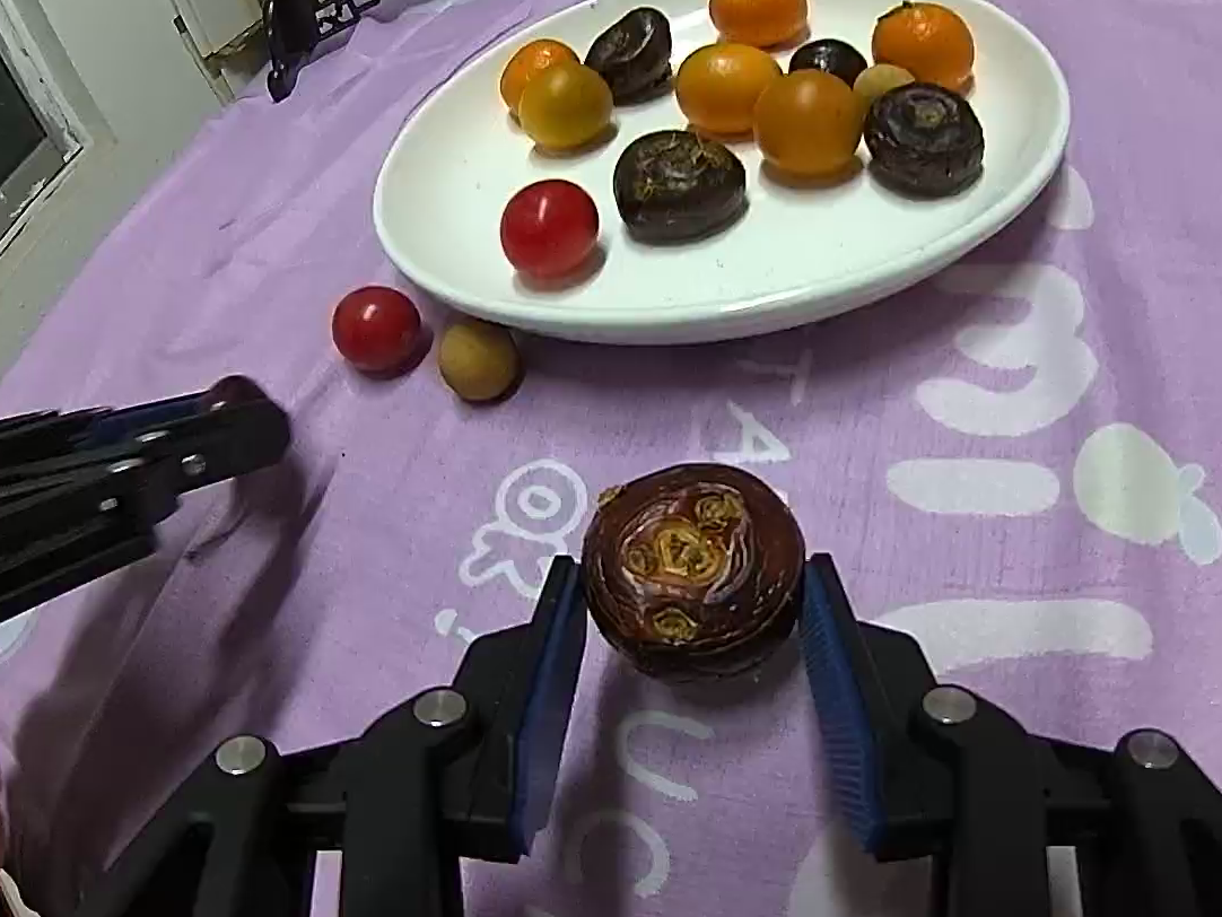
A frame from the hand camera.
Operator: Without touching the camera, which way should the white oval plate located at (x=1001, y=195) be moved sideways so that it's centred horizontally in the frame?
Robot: left
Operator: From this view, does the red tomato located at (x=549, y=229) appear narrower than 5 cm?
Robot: yes
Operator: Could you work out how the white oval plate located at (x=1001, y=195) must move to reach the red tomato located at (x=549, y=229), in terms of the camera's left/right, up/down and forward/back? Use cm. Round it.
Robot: 13 cm to the left, 1 cm down, 3 cm forward
